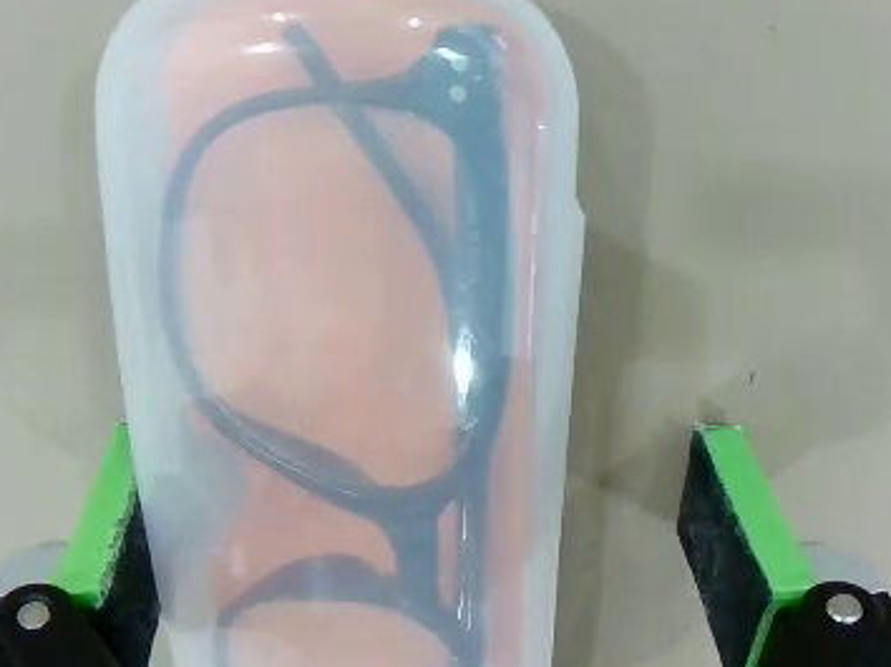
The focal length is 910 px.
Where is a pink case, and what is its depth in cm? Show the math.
Pixel: (336, 245)
Endpoints: (121, 383), (572, 343)
Apparent size = sqrt((572 - 121)^2 + (383 - 343)^2) = 453 px
True size ≈ 6.2 cm
Distance from the camera = focal length * true size / apparent size = 910 * 6.2 / 453 = 12.5 cm
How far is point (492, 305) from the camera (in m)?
0.120
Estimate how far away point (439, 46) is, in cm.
11.3
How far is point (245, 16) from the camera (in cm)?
11.0
